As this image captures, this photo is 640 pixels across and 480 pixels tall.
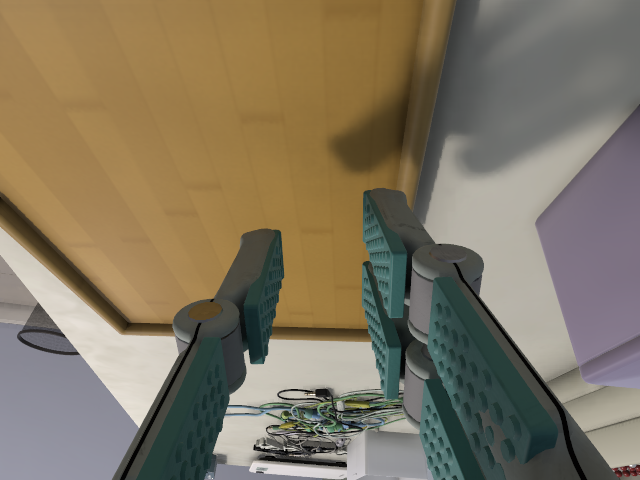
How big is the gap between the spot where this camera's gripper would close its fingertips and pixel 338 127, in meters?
0.055

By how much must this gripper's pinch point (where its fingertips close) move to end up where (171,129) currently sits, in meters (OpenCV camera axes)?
(-0.056, -0.052, 0.024)

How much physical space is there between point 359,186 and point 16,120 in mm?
132

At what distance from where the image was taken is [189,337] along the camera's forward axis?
89mm

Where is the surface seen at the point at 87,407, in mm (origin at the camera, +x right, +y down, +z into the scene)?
(-1076, 775, 1937)

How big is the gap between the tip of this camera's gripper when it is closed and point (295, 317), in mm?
159

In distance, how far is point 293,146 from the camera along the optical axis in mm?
158

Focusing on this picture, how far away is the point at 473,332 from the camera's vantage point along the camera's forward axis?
0.066m

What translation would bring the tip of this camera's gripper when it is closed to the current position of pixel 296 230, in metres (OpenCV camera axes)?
(-0.012, -0.016, 0.071)

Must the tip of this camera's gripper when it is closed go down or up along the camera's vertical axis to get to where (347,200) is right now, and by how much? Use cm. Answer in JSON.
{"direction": "up", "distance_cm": 2.8}

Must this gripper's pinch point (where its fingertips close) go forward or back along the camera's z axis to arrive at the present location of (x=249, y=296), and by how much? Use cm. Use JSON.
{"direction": "back", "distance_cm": 2.7}

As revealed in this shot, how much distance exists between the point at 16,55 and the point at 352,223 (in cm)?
13.7

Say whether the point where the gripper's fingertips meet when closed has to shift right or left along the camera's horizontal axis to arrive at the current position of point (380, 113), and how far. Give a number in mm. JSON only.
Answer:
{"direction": "right", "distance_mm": 20}

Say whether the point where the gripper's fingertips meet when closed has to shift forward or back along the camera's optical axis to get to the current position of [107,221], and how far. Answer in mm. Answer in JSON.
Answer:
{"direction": "forward", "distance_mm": 73}

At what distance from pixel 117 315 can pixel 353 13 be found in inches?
10.11

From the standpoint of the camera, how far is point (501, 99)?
0.480 feet

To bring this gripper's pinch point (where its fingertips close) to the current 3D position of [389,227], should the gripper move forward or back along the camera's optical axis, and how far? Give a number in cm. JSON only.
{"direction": "back", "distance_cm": 2.3}

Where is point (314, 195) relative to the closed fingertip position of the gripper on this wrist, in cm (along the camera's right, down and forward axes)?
(-0.3, -3.0, 5.0)

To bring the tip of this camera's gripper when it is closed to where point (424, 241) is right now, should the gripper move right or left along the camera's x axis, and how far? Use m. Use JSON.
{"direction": "right", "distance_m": 0.024}

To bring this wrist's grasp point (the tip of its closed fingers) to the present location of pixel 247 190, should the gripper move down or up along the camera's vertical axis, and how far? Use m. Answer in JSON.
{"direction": "up", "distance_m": 0.033}
